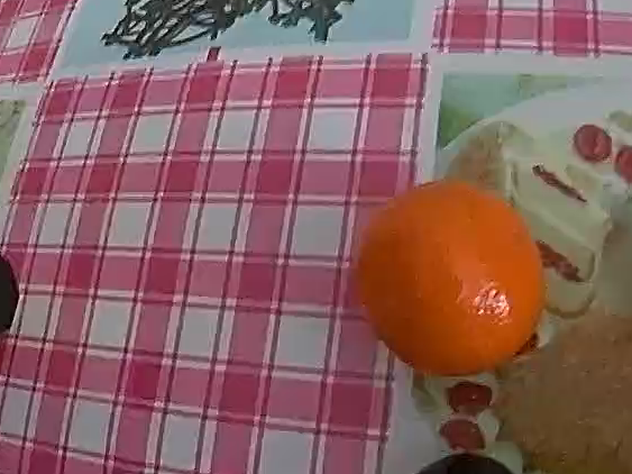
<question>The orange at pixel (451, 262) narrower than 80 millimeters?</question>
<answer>yes</answer>
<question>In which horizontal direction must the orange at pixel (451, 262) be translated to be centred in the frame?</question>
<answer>left</answer>
